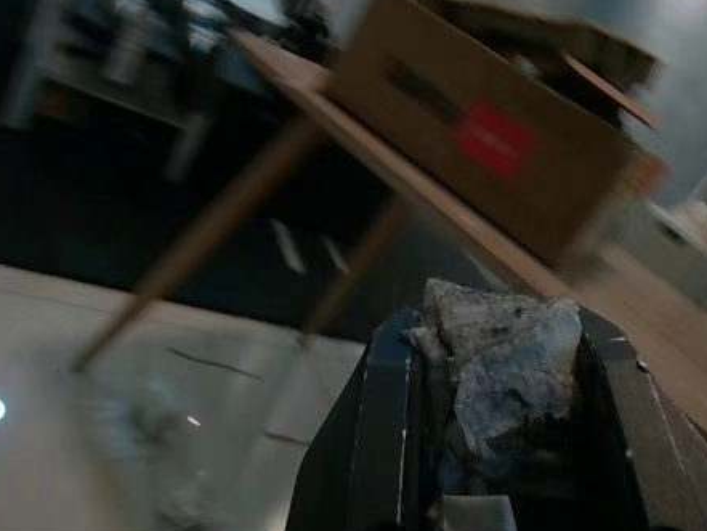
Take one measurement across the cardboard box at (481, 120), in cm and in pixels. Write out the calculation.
Physical span ~ 29.7 cm
Edge pixels: (437, 178), (557, 21)
Apparent span = sqrt((557 - 437)**2 + (178 - 21)**2) = 198 px
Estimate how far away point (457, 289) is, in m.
0.098
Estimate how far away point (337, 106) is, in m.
1.006
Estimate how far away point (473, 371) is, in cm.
8.6
